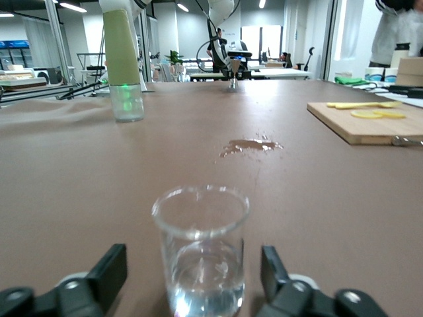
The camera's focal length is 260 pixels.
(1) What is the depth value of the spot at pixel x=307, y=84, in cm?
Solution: 136.6 centimeters
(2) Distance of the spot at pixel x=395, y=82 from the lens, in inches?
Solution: 46.5 inches
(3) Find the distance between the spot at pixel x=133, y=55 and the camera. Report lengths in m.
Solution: 0.562 meters
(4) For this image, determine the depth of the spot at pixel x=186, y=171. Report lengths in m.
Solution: 0.314 meters
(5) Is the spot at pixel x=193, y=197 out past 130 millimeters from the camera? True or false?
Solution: true
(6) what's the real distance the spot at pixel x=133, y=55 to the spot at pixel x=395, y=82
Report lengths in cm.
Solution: 120.5 centimeters
